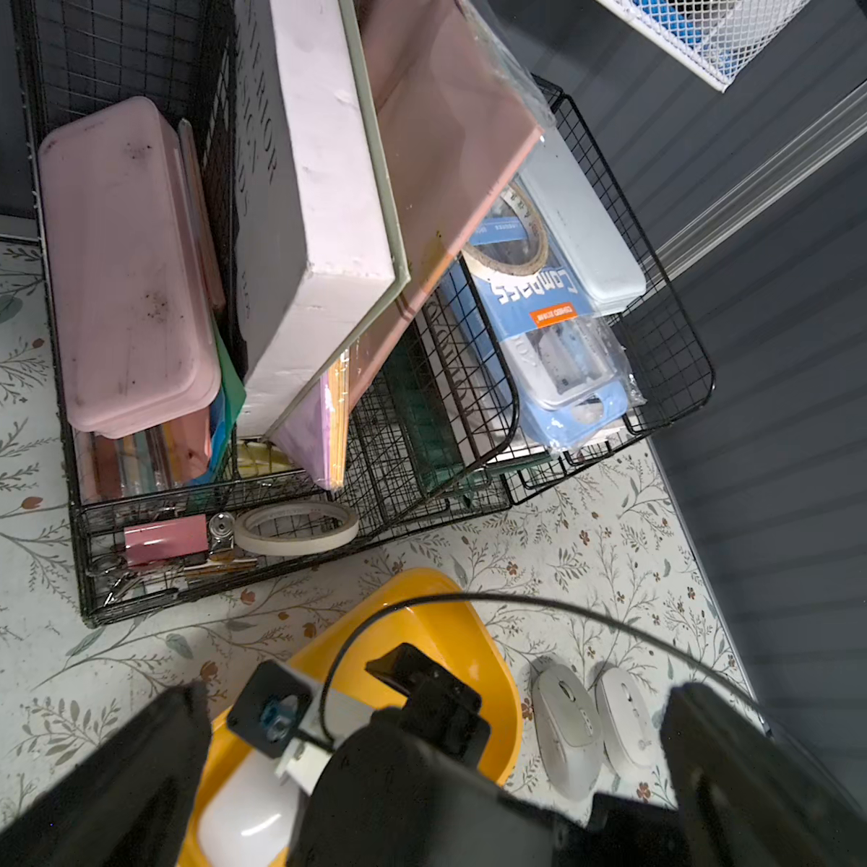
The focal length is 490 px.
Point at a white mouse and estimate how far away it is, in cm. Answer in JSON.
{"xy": [567, 717], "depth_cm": 44.7}
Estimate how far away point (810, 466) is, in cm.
62.4
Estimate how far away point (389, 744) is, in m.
0.16
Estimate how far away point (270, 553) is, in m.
0.33
